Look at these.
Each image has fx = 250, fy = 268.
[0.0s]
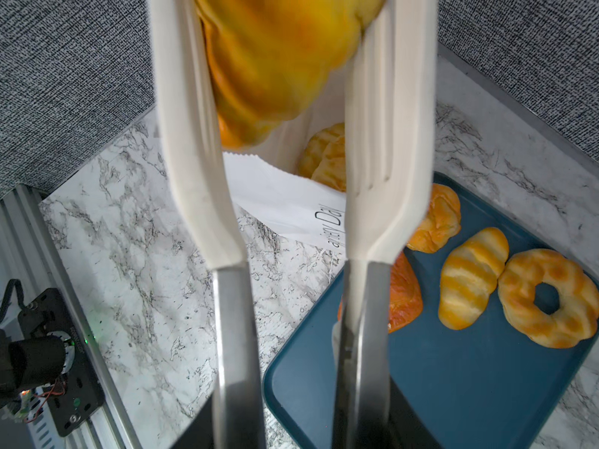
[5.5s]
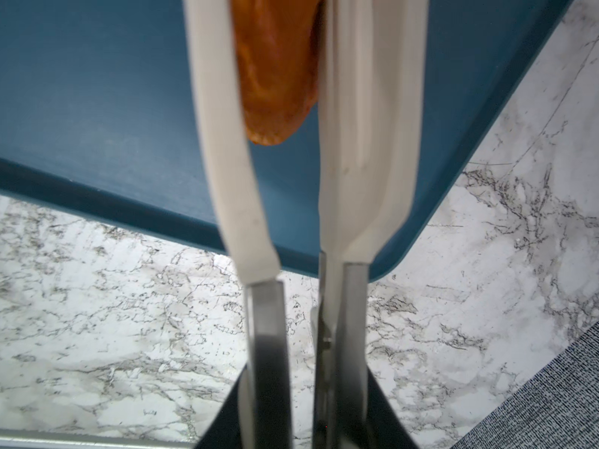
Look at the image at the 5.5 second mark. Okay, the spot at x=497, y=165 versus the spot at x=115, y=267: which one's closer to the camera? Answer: the spot at x=115, y=267
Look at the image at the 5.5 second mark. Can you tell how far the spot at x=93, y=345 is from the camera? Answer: 17.4 centimetres
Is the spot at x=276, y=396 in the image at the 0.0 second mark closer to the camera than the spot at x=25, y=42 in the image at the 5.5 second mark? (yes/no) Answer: no
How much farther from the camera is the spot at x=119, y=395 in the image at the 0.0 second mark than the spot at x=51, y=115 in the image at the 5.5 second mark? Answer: 27.7 centimetres
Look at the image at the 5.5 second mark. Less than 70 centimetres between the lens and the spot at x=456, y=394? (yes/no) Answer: yes
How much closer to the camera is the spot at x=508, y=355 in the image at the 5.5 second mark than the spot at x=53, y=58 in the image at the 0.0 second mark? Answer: 8.8 centimetres
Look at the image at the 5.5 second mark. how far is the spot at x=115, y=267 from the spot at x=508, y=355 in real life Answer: 42.4 centimetres
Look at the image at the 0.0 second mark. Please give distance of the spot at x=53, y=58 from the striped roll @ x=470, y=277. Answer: 67.2 centimetres
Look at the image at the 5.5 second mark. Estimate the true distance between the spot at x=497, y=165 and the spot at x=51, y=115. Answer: 26.0 centimetres
